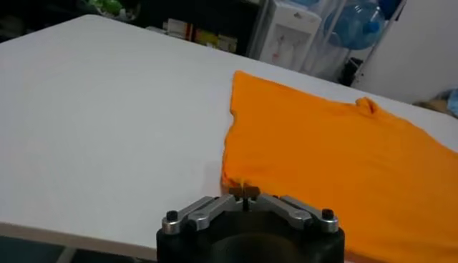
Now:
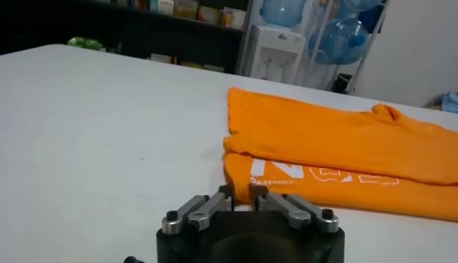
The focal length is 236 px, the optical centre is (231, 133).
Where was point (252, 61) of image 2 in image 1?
[265, 37]
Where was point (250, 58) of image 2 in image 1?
[264, 33]
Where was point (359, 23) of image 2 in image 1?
[377, 9]
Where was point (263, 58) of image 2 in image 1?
[276, 35]
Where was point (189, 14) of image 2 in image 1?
out of view
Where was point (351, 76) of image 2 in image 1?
[361, 62]
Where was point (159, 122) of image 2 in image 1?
[177, 97]
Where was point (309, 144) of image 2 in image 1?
[289, 125]
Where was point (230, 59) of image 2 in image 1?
[245, 32]
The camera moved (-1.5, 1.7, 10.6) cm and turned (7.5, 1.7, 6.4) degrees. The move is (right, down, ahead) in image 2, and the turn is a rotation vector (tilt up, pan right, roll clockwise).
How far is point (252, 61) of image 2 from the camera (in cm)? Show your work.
Match in image 1: (265, 37)
Lens distortion: small
Without the rotation = (265, 37) rotated by (-7.5, -1.7, -6.4) degrees = (248, 69)
Disparity in y = 69 - 61 = 8 px, too small to triangulate
Depth ≈ 144.9 cm
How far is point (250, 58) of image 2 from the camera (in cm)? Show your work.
Match in image 1: (264, 33)
Lens distortion: small
Without the rotation = (264, 33) rotated by (-7.5, -1.7, -6.4) degrees = (246, 65)
Disparity in y = 65 - 58 = 7 px, too small to triangulate
Depth ≈ 150.5 cm
